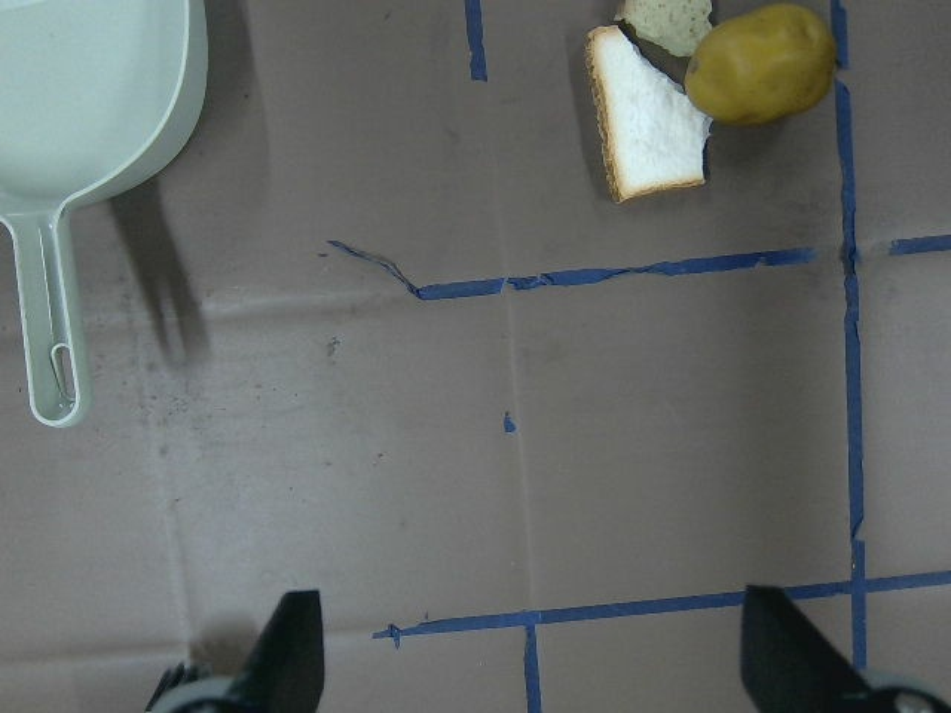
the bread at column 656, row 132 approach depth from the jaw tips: 30.2cm
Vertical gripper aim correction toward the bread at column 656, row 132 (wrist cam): up
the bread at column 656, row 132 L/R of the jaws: right
